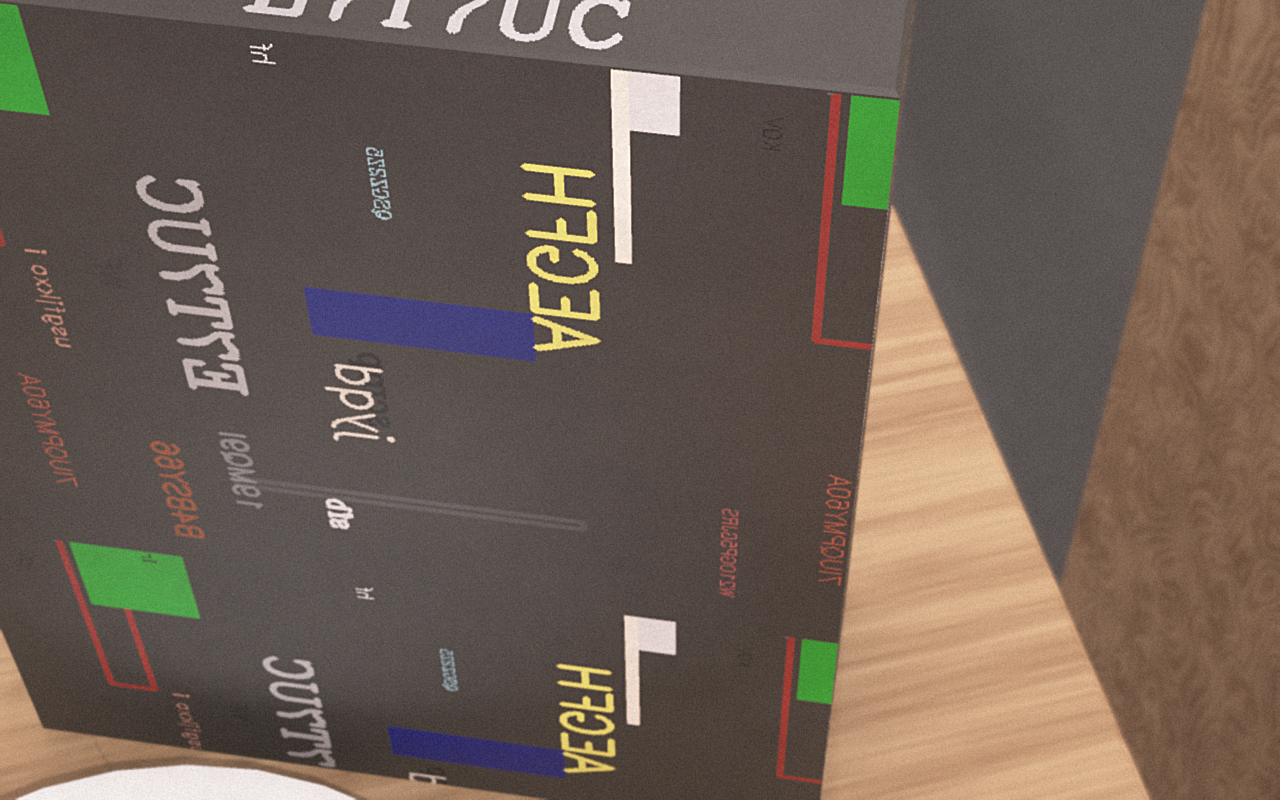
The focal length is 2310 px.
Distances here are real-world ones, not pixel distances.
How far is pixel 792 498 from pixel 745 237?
64 mm

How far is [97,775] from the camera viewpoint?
1.600ft

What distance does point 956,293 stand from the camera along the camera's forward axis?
1.634m

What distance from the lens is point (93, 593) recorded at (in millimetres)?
445

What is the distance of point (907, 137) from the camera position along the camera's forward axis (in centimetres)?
172.7

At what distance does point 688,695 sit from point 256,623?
8.4 centimetres

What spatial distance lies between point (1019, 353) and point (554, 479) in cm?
124.4

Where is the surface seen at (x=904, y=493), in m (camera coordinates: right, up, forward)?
(0.061, -0.021, 0.530)

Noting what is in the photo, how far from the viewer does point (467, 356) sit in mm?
366

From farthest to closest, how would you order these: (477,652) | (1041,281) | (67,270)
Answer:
(1041,281) > (477,652) > (67,270)

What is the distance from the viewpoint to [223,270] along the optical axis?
359 millimetres

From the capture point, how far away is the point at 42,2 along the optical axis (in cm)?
31.9

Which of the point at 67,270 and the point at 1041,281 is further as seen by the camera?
the point at 1041,281

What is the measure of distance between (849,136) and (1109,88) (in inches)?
58.82

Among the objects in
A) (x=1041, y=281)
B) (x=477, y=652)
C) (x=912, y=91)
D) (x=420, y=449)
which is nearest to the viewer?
(x=420, y=449)

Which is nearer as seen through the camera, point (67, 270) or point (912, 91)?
point (67, 270)

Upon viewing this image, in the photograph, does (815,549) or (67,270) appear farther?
(815,549)

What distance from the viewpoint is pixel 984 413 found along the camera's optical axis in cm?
156.9

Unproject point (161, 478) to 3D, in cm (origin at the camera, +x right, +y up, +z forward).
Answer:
(-8.5, -1.4, 40.9)

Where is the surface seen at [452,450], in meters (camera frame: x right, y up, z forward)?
(-0.031, -0.008, 0.387)

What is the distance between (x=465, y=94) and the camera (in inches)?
12.56
